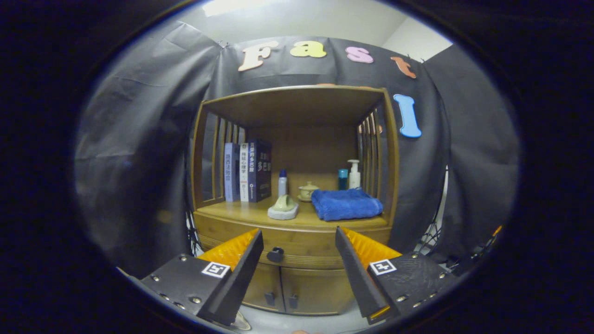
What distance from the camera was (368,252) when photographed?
9.1 cm

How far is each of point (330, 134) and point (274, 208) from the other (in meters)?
0.458

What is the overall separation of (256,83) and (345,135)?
596 millimetres

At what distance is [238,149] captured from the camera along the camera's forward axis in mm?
554

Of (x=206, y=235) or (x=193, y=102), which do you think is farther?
(x=193, y=102)

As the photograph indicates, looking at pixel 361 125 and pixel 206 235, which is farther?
pixel 361 125

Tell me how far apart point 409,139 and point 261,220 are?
2.701 ft

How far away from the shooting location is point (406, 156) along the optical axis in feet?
2.154

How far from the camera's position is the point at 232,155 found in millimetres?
522

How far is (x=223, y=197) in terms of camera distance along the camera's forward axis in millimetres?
517

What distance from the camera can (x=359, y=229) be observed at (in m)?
0.306

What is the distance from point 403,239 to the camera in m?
0.660

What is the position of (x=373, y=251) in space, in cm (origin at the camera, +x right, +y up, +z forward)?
(5.5, -6.7, 9.0)

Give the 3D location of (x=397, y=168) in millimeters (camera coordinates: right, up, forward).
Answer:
(215, 12, 289)

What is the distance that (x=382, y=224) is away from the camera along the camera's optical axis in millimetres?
305

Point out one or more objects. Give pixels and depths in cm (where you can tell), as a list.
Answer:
- wooden cabinet [297, 195]
- wooden countertop [246, 209]: 43.7 cm
- folded blue towel [345, 204]: 35.4 cm
- closed wooden drawer [306, 248]: 31.1 cm
- white pump bottle [354, 174]: 55.8 cm
- blue cap [283, 173]: 59.2 cm

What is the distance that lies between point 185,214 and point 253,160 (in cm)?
48.7
